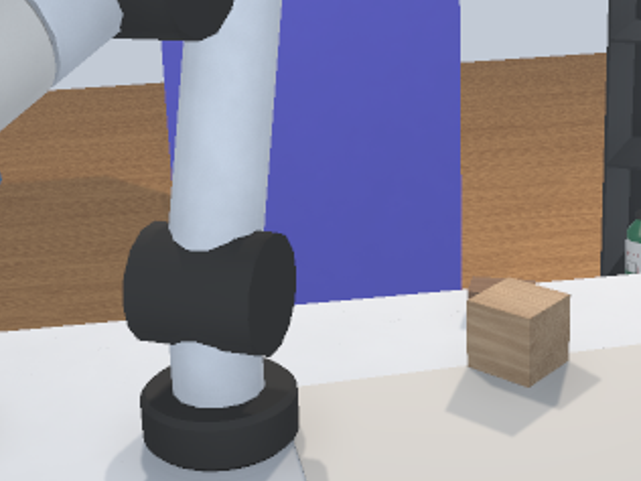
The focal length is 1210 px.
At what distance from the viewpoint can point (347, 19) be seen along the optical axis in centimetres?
240.5

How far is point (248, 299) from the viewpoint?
734 mm

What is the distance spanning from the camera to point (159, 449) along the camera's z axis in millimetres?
786

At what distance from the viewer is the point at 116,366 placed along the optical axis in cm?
92.5

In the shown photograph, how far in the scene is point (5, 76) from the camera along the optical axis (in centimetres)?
43.1
